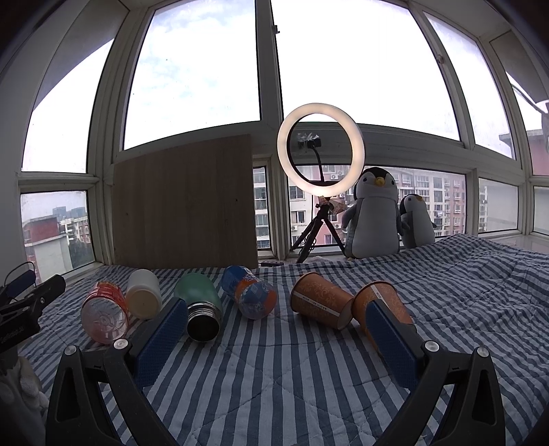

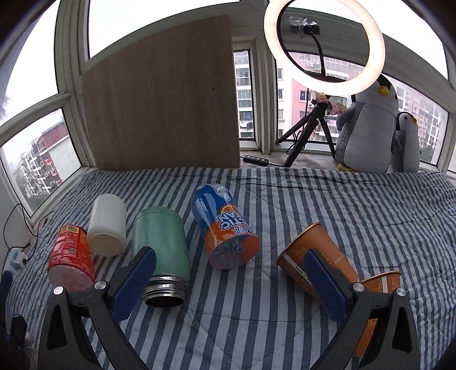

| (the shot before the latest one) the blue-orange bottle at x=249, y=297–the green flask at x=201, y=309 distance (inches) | 3.1 |
